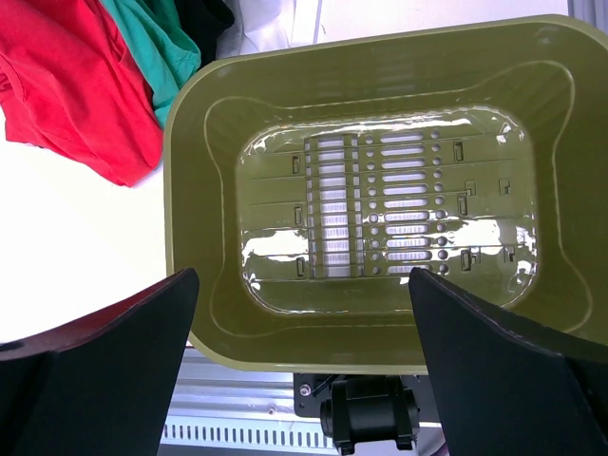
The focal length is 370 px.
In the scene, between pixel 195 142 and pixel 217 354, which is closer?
pixel 217 354

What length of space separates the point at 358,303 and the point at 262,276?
0.407 feet

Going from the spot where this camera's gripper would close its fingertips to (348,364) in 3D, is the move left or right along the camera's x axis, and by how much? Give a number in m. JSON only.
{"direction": "right", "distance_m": 0.037}

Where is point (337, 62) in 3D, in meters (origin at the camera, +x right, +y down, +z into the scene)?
(0.030, -0.155, 0.335)

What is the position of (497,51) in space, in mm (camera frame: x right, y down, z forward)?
(171, -162, 327)

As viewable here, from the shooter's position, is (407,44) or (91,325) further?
(407,44)

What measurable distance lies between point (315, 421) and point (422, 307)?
1.288 ft

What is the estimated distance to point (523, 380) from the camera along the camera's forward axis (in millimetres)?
72

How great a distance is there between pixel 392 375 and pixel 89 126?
0.443 metres

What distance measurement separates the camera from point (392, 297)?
17.55 inches

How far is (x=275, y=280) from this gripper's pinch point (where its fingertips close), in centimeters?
32.4

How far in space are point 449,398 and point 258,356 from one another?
0.782 ft

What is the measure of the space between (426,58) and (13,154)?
1.966 feet

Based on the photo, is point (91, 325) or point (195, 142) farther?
point (195, 142)

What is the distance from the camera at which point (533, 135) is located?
410 mm

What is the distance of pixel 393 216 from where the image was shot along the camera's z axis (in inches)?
17.75

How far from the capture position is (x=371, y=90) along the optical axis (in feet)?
1.300

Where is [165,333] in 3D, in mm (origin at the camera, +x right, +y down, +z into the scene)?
(-45, 32, 118)

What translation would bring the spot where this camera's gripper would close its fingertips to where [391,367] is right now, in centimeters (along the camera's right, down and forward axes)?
(7.1, 9.1, 14.9)

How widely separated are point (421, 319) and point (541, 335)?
0.058m

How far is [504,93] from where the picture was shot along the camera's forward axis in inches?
15.44

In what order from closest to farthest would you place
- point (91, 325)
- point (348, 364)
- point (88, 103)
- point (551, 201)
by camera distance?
point (91, 325) → point (348, 364) → point (551, 201) → point (88, 103)

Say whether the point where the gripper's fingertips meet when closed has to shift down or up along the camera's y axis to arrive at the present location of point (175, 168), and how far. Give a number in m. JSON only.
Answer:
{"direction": "up", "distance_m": 0.077}

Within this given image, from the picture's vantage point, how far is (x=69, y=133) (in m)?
0.463

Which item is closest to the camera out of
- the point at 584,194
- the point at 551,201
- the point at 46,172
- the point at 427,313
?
the point at 427,313

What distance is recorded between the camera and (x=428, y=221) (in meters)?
0.441

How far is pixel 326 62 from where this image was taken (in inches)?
13.17
